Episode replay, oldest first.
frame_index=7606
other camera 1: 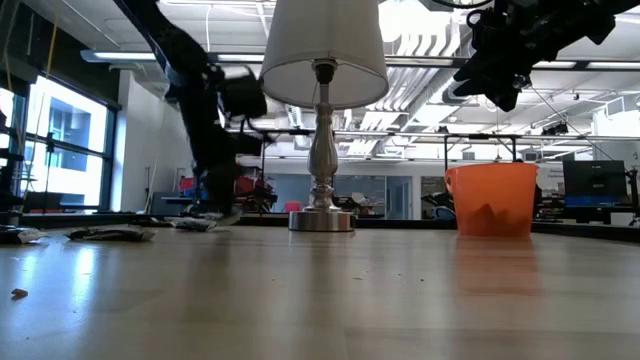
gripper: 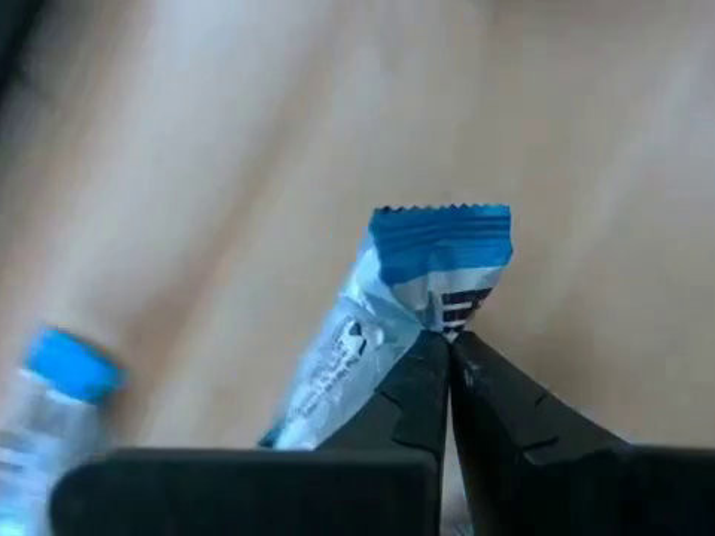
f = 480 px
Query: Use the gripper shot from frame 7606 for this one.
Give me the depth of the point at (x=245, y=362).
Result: 147 mm
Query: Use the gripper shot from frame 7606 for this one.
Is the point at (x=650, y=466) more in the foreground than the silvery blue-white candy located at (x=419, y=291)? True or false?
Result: True
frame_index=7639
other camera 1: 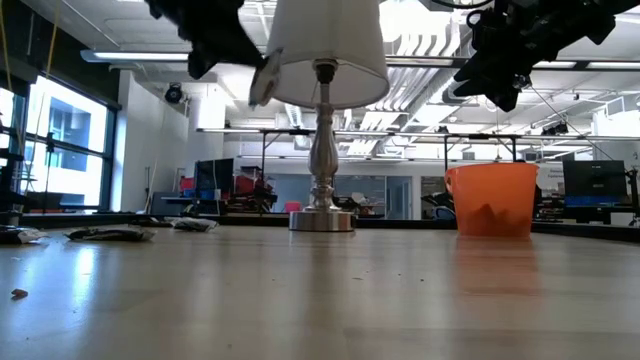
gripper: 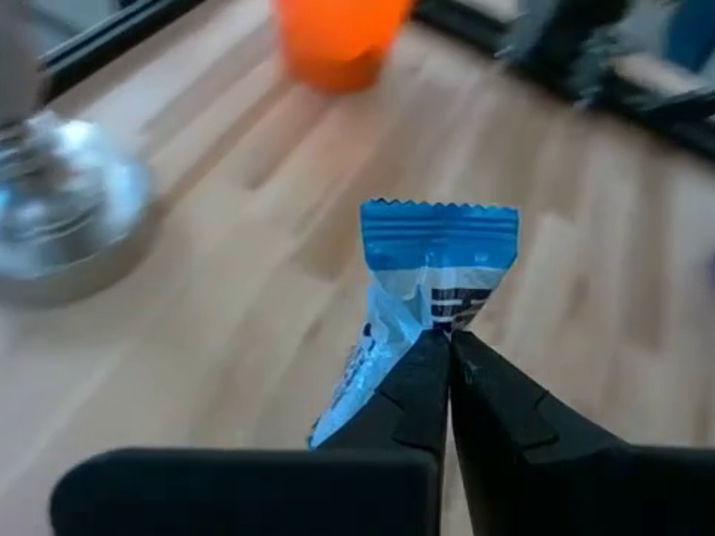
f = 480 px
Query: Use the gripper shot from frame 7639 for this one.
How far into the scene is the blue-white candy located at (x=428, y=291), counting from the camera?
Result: 108 mm
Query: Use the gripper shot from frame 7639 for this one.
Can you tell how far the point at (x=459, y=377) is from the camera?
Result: 86 mm
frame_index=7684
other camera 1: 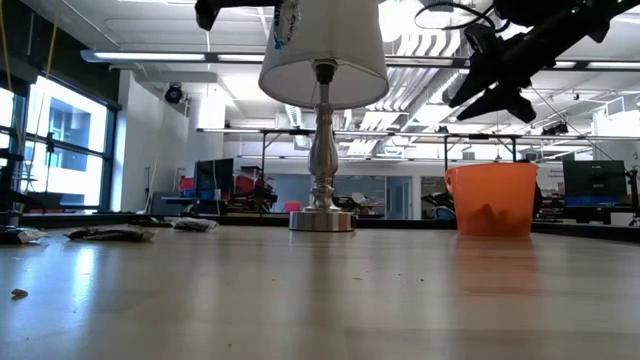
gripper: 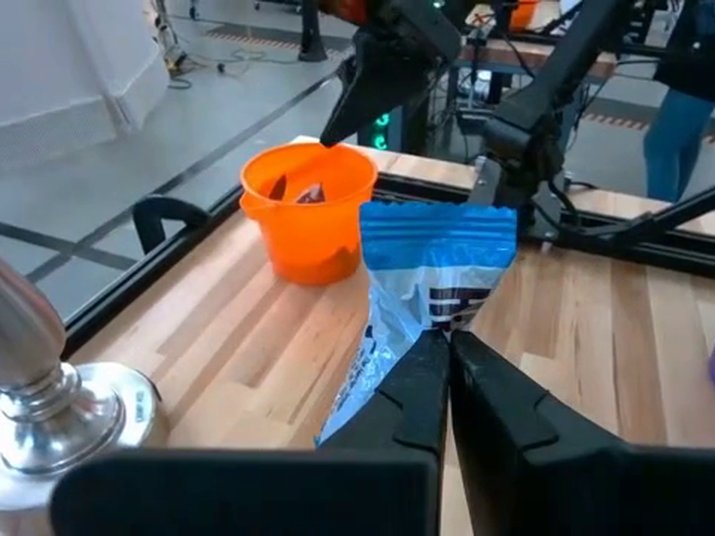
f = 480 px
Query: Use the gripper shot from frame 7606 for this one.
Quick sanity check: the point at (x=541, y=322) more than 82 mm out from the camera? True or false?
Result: True
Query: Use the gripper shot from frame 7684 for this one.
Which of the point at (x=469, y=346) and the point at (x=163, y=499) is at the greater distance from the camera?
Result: The point at (x=469, y=346)
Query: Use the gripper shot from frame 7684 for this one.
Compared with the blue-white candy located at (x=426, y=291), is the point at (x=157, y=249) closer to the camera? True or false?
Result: False
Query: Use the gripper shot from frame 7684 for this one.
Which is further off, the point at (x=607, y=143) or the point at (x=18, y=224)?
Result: The point at (x=607, y=143)
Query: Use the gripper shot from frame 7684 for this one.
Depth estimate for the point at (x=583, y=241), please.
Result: 599 mm
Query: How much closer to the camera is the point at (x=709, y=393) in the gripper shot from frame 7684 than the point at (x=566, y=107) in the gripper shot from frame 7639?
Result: 122 mm
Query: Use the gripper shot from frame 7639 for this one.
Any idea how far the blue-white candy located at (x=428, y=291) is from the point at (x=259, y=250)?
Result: 276 mm
